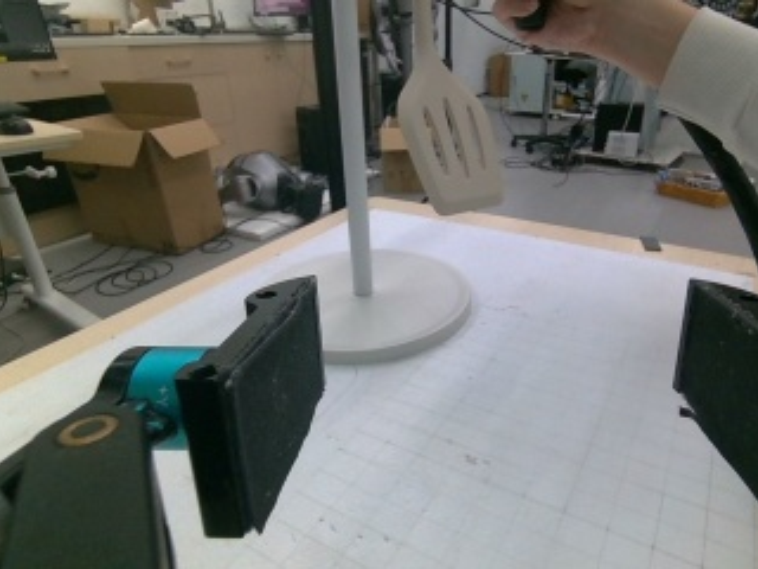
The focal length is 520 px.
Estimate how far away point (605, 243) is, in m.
0.69
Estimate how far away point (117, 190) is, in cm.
214.3
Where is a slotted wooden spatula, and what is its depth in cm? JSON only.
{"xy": [451, 143], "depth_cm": 34.1}
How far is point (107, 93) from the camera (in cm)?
227.8
